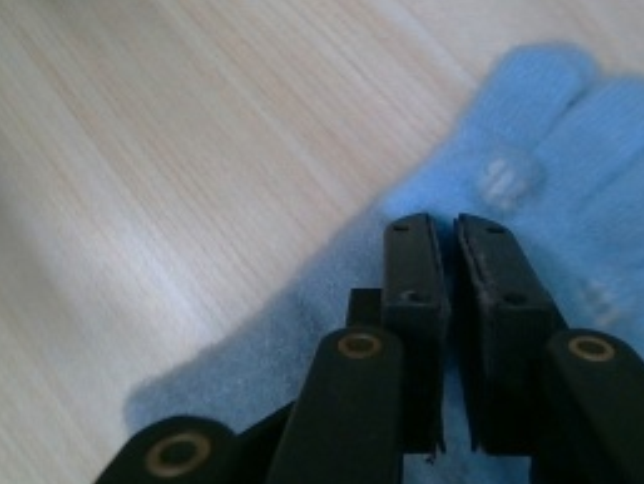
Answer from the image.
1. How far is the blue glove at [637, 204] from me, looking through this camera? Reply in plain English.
4.6 in or so.
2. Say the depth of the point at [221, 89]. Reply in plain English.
I'd estimate 5.8 in.
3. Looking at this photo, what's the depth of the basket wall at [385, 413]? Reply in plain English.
I can't tell, because I don't see any basket wall.
